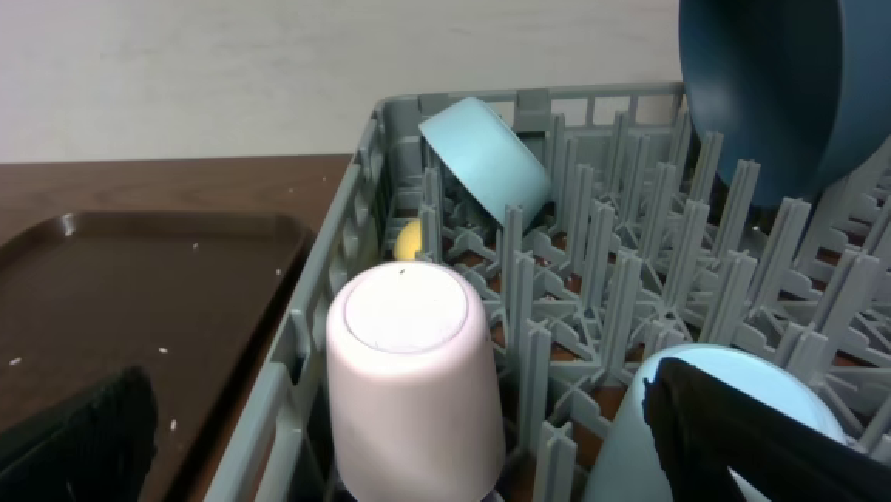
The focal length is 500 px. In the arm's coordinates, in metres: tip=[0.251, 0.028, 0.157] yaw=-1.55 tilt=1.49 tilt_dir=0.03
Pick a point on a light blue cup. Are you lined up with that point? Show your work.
Light blue cup: at (474, 141)
Spot straight below the gripper: below the picture
Error right in the picture ≈ 0.050 m
Error up in the picture ≈ 0.269 m
Picture right, in the arm's axes = (cos(yaw), sin(yaw)) = (cos(-1.55), sin(-1.55)) = (0.021, -1.000)
Picture up, in the arm's axes = (-sin(yaw), cos(yaw)) = (1.000, 0.021)
Move = error right × picture right + error up × picture up = 0.050 × (0.021, -1.000) + 0.269 × (1.000, 0.021) = (0.270, -0.044) m
Target = tip + move = (0.251, 0.028) + (0.270, -0.044) = (0.521, -0.016) m
Distance to move = √(0.270² + (-0.044)²) = 0.274 m
Lined up (within 0.02 m)? 0.274 ≥ 0.02, so no
